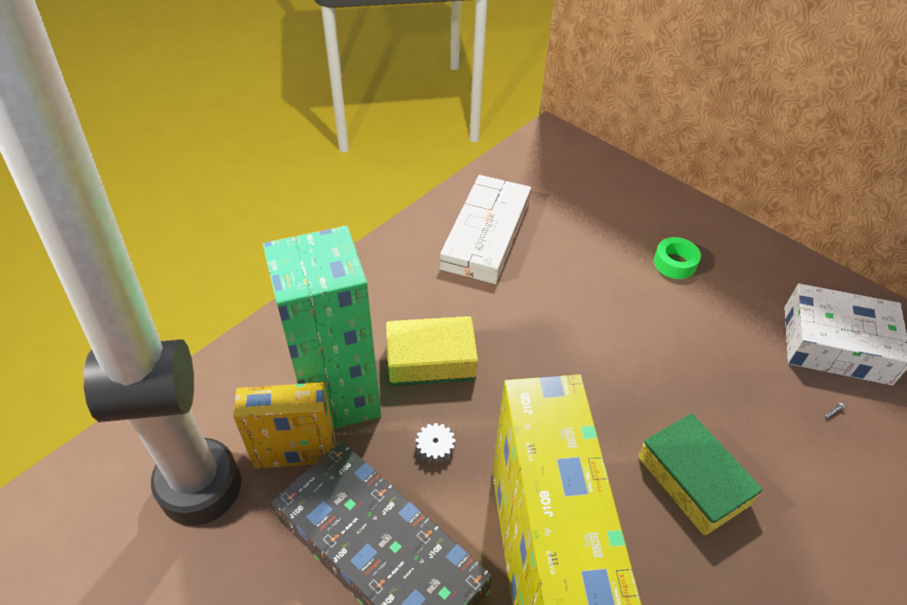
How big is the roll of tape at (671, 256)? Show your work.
Actual size ≈ 4.9 cm
Opposite edges: (656, 251), (697, 265)
Size in the image = √((697 - 656)² + (265 - 251)²) = 43 px
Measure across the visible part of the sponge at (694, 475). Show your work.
Actual size ≈ 6.7 cm
Opposite edges: (671, 495), (726, 449)
Size in the image = √((726 - 671)² + (495 - 449)²) = 72 px
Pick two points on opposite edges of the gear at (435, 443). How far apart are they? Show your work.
Actual size ≈ 3.7 cm
Opposite edges: (416, 446), (455, 441)
Size in the image = √((455 - 416)² + (446 - 441)²) = 39 px
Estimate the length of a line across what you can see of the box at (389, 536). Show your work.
Actual size ≈ 8.4 cm
Opposite edges: (345, 586), (415, 507)
Size in the image = √((415 - 345)² + (586 - 507)²) = 106 px
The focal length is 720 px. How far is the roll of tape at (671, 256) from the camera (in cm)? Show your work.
Distance = focal length · actual size / size in the image = 720 · 4.9 / 43 = 82.0 cm
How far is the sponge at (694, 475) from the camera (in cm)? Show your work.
Distance = focal length · actual size / size in the image = 720 · 6.7 / 72 = 67.0 cm
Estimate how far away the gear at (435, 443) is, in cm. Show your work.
Distance = focal length · actual size / size in the image = 720 · 3.7 / 39 = 68.3 cm
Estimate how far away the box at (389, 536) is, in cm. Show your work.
Distance = focal length · actual size / size in the image = 720 · 8.4 / 106 = 57.1 cm
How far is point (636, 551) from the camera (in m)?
0.639
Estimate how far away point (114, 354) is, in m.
0.483
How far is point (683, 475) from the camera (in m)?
0.651
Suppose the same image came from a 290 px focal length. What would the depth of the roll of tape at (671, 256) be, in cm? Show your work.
Distance = focal length · actual size / size in the image = 290 · 4.9 / 43 = 33.0 cm
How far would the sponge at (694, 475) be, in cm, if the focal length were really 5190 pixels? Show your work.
Distance = focal length · actual size / size in the image = 5190 · 6.7 / 72 = 483.0 cm
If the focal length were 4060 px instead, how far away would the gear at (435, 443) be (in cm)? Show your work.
Distance = focal length · actual size / size in the image = 4060 · 3.7 / 39 = 385.2 cm
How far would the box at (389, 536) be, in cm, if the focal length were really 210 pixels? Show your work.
Distance = focal length · actual size / size in the image = 210 · 8.4 / 106 = 16.6 cm
